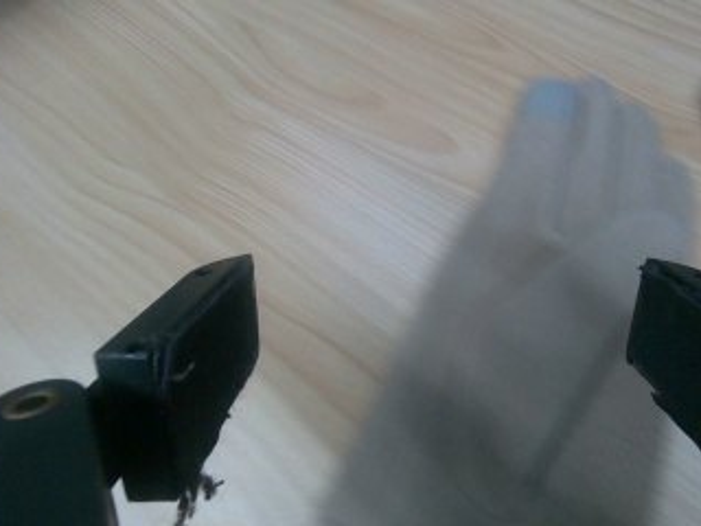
Input: Is the beige glove seen at <544, 329> located more distant from the camera compared to the spot at <397, 36>? Answer yes or no.
Output: No.
Input: Is it the case that the spot at <20, 180> lies farther from the camera than the spot at <84, 336>? Answer yes or no.
Output: Yes.
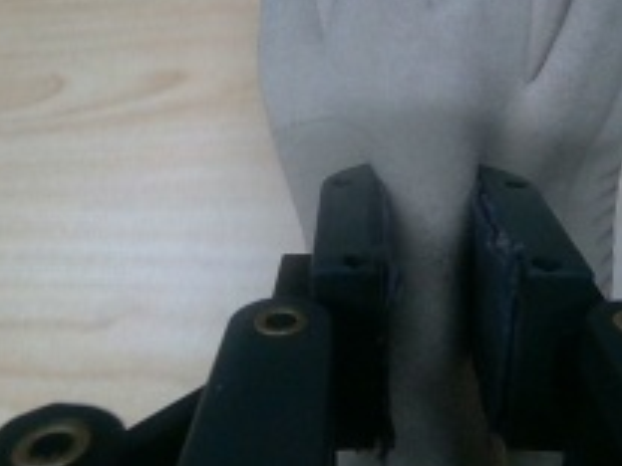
Input: Is the beige glove seen at <473, 28> located more distant from the camera compared to the spot at <195, 19>? Answer yes or no.
Output: No.
Input: Is it the case that the spot at <258, 177> lies farther from the camera than the spot at <435, 255>? Answer yes or no.
Output: Yes.
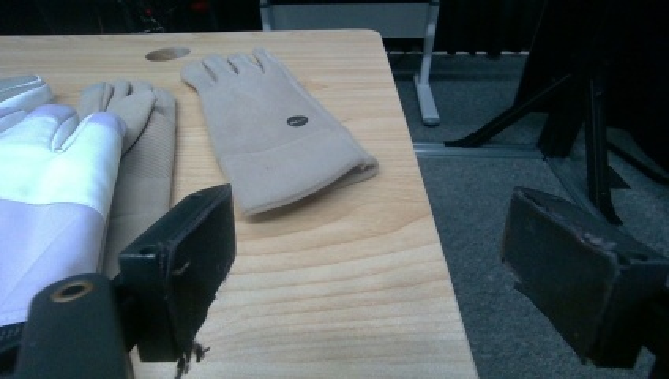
Input: Is the spot at <425, 97> located more distant from the camera compared to the dark oval label seen at <295, 122>? Answer yes or no.
Output: Yes.
Input: Is it the case that the spot at <448, 63> lies farther from the camera than the spot at <54, 108>? Answer yes or no.
Output: Yes.
